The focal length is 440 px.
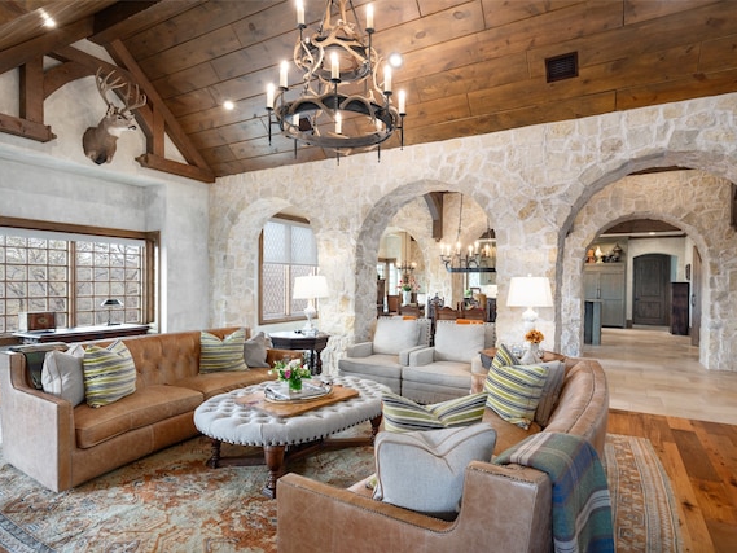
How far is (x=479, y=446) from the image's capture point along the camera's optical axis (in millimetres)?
1346

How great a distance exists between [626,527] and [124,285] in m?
6.55

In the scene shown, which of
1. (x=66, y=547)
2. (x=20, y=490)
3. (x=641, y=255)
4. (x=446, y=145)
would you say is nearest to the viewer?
(x=66, y=547)

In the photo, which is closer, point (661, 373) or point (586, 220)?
point (661, 373)

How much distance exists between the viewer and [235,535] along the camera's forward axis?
7.56ft

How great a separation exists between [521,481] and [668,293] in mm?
13900

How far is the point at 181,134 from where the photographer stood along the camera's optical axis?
6.38m

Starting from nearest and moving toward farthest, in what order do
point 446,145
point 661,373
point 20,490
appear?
point 20,490 → point 446,145 → point 661,373

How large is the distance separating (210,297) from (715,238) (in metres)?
7.89

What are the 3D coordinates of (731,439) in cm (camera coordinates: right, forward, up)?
(309, 360, -139)

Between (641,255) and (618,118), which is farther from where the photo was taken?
(641,255)

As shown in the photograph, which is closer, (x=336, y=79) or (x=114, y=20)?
(x=336, y=79)

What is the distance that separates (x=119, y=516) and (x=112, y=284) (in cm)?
461

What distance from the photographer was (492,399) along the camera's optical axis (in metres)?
2.83

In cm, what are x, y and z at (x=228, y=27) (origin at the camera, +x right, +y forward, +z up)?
(-147, 468, 262)

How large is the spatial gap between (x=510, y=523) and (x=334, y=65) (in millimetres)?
2306

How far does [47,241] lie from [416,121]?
15.9 ft

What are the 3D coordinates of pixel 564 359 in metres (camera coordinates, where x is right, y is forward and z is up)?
(1.57, 3.45, -0.66)

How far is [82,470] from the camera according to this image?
2.83 m

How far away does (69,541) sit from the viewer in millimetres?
2264

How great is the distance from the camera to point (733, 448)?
3414 millimetres

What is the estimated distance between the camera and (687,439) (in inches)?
142

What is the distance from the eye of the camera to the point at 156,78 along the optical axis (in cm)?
572
